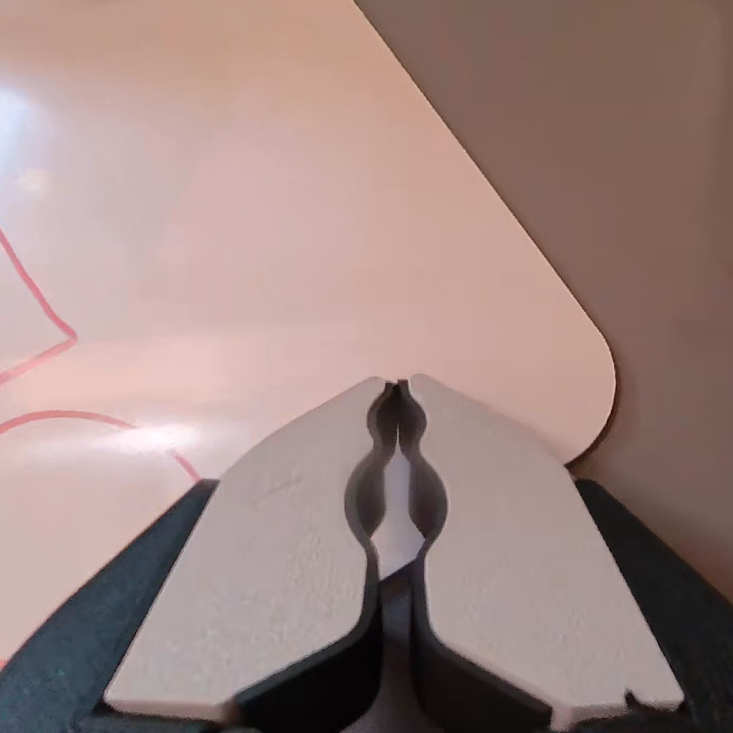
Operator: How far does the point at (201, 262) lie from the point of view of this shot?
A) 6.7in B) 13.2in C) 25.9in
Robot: A
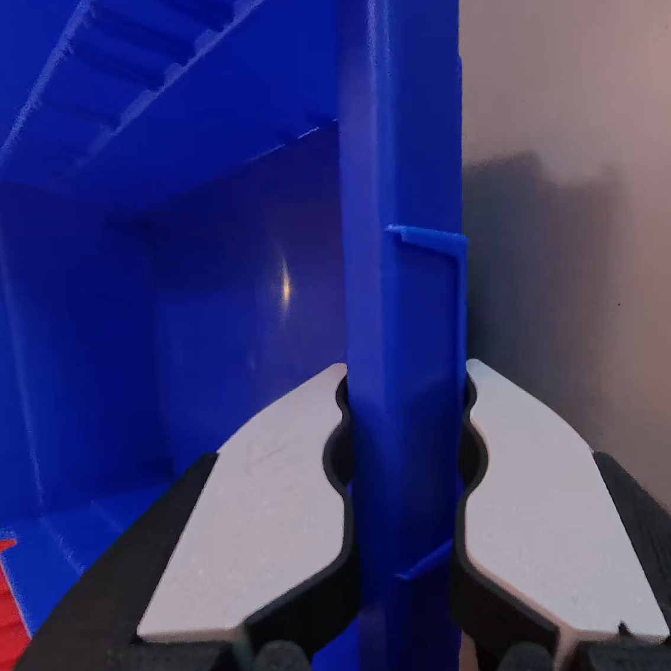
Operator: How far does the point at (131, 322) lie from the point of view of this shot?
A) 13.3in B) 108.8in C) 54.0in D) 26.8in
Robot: A
